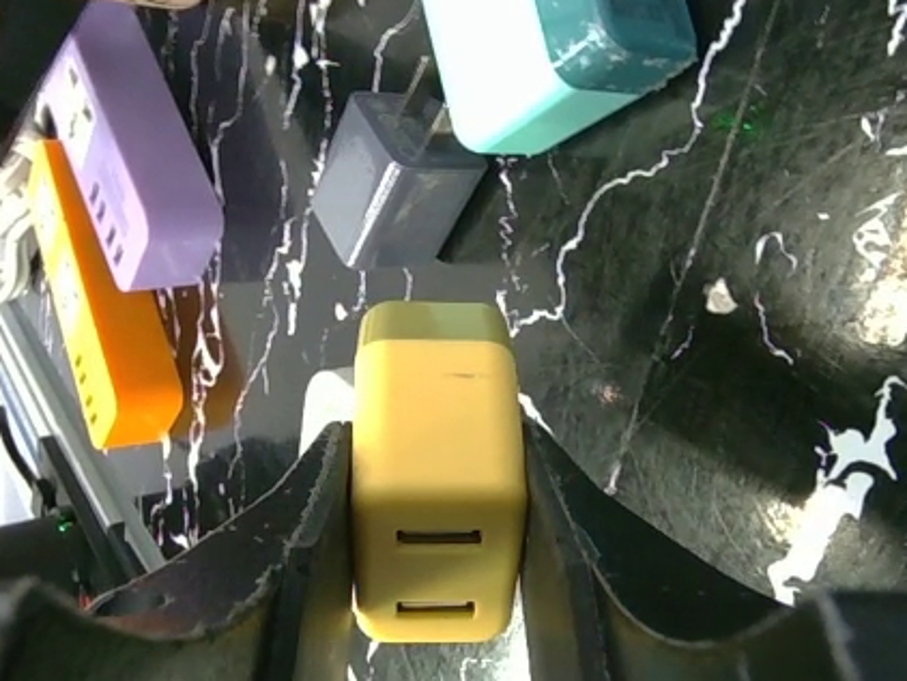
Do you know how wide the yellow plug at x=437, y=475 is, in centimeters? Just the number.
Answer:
2.4
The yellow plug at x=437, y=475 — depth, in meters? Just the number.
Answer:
0.120
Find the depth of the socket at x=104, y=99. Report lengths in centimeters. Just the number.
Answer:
32.6
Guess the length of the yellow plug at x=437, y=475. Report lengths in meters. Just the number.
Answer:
0.055
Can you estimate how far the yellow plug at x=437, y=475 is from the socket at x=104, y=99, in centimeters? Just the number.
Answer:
26.8
